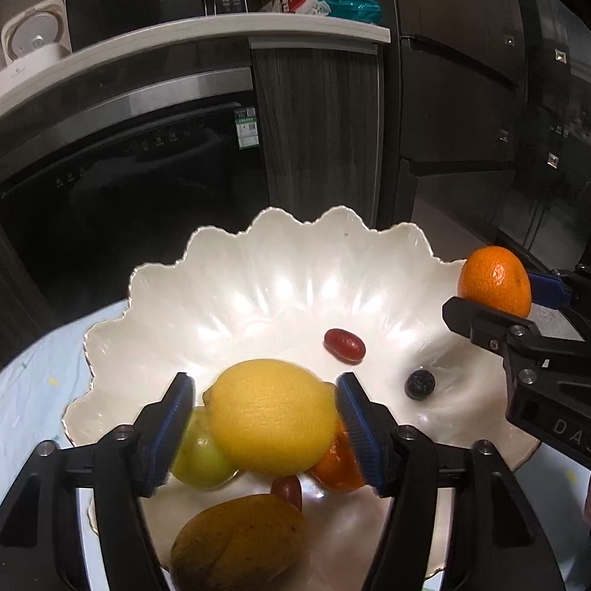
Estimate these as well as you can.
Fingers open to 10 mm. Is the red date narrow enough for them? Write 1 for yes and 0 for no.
0
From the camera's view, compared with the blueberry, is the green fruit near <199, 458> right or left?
left
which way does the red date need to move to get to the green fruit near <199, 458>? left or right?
left
